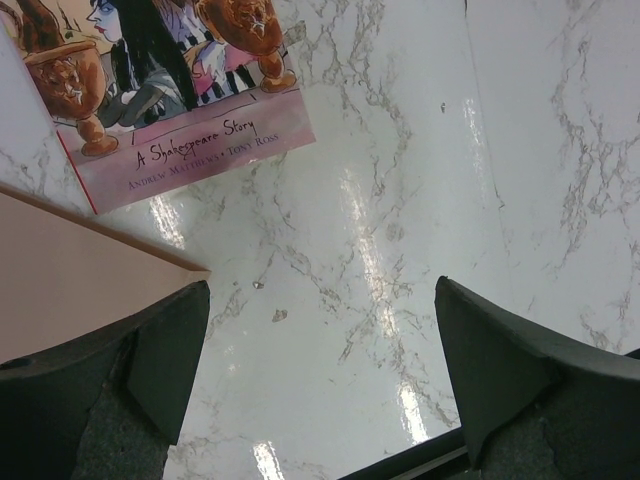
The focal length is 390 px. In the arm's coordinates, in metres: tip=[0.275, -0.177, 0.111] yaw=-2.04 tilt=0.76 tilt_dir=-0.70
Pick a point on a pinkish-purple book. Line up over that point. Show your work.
Pinkish-purple book: at (167, 94)
Going straight down, the gripper lands at: (289, 249)
Gap right in the image: about -0.064 m
Gap up in the image: about 0.087 m
Image right, in the arm's axes = (cos(yaw), sin(yaw)) = (cos(-2.04), sin(-2.04)) = (-0.452, -0.892)
Image up, in the arm's axes = (-sin(yaw), cos(yaw)) = (0.892, -0.452)
Move = gap right * image right + gap up * image up = -0.064 * (-0.452, -0.892) + 0.087 * (0.892, -0.452) = (0.107, 0.018) m
New position = tip + move = (0.275, -0.177) + (0.107, 0.018) = (0.382, -0.159) m
Distance to move = sqrt(0.107^2 + 0.018^2) = 0.109 m
Lined up before the move (within 0.02 m)? 0.109 >= 0.02, so no
